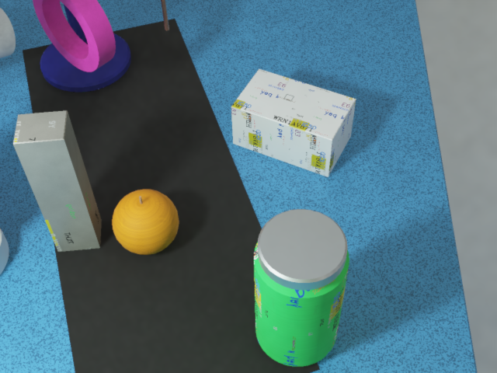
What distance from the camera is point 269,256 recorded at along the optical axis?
0.550 metres

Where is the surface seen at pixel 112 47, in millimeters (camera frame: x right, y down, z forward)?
(-148, -152, 736)

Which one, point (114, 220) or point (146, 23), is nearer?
point (114, 220)

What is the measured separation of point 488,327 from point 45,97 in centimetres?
109.3

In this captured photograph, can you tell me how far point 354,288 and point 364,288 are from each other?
0.011m

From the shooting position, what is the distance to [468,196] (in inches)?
68.49

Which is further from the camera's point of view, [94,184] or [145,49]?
[145,49]

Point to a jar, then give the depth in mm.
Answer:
[299,286], 540 mm

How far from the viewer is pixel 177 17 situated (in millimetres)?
1014

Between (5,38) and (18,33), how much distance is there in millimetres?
180

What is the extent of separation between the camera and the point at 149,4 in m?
1.037

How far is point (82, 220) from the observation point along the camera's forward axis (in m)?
0.705

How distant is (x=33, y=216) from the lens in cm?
77.7

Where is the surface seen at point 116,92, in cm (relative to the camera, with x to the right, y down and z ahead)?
(-17.9, -12.7, 90.9)

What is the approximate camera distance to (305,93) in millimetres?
806

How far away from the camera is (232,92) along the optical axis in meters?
0.906

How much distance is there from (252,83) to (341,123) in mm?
123

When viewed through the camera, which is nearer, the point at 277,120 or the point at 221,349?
the point at 221,349
